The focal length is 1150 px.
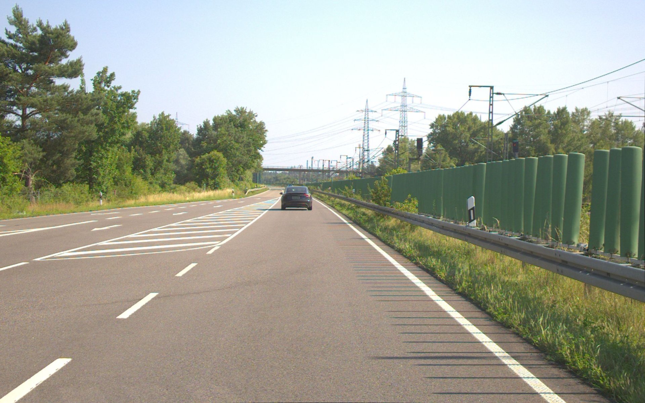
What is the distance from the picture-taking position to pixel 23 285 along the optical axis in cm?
1725

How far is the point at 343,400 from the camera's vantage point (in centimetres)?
827

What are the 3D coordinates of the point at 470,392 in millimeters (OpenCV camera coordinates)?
(1118, 1441, 8549)

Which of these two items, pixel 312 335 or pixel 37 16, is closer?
pixel 312 335

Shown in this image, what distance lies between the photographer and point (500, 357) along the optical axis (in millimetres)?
10227

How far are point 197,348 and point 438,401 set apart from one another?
317cm

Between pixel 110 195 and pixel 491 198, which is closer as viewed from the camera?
pixel 491 198

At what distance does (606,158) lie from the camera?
13.7m

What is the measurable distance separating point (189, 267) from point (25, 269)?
9.43 feet

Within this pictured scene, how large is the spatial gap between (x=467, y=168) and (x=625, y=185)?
12595mm

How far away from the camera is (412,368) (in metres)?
9.66

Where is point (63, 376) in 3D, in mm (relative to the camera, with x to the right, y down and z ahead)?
(-2047, 1414, 9159)

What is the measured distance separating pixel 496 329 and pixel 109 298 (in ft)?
18.3

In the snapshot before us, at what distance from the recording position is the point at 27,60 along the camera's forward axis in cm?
6709

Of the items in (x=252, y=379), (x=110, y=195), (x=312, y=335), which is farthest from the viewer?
(x=110, y=195)

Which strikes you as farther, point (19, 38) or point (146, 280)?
point (19, 38)

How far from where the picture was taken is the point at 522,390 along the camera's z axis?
8.62 metres

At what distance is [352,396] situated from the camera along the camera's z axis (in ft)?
27.4

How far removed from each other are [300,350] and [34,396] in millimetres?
2976

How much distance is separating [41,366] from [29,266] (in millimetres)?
11338

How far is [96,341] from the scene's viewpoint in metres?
11.1

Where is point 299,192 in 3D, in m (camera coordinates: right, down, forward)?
(-1.24, -0.30, 67.00)

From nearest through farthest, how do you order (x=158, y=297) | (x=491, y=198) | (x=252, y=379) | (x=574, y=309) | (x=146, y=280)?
(x=252, y=379) → (x=574, y=309) → (x=158, y=297) → (x=146, y=280) → (x=491, y=198)
